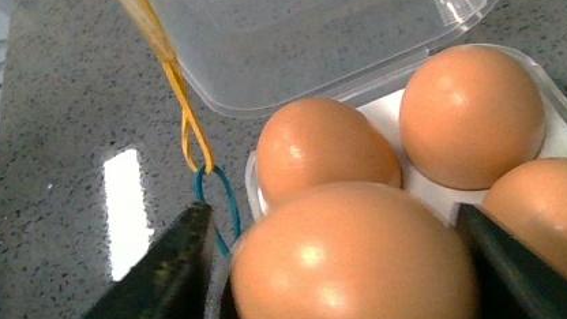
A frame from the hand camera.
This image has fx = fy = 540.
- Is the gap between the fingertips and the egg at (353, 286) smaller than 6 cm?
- yep
